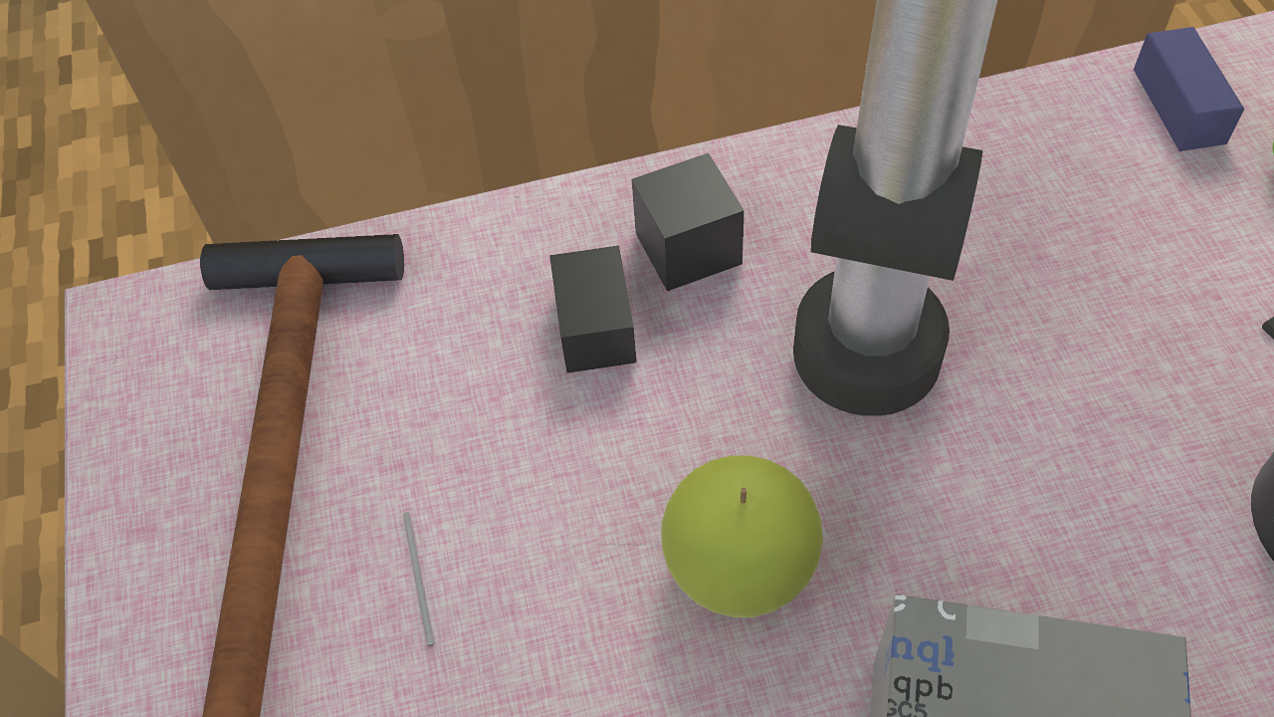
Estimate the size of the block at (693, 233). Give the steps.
Physical size ≈ 6.5 cm
Endpoints: (669, 166), (709, 274)
Size in the image = √((709 − 669)² + (274 − 166)²) = 115 px
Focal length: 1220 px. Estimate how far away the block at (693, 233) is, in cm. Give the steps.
Depth = focal length × physical size / size in the image = 1220 × 6.5 / 115 = 69.0 cm
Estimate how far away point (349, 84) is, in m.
1.10
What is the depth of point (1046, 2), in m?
1.24
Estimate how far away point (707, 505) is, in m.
0.54
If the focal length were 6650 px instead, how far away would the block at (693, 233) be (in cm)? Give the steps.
Depth = focal length × physical size / size in the image = 6650 × 6.5 / 115 = 375.9 cm
